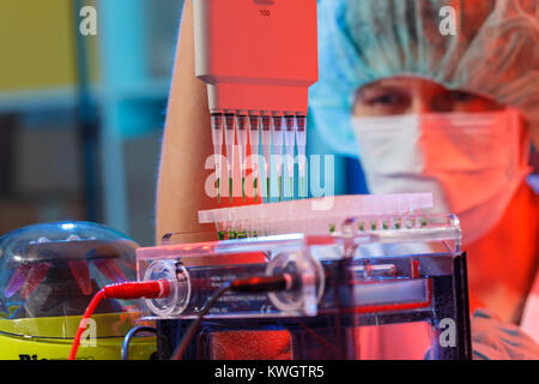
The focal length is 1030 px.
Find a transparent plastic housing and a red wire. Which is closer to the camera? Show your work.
Transparent plastic housing: at (328, 288), depth: about 52.4 cm
Red wire: at (119, 294), depth: about 58.9 cm
Comparison: 52.4 < 58.9
Answer: transparent plastic housing
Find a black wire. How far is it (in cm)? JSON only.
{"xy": [198, 323], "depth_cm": 54.4}
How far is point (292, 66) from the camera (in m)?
0.646
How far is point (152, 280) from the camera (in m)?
0.601
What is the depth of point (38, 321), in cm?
64.4
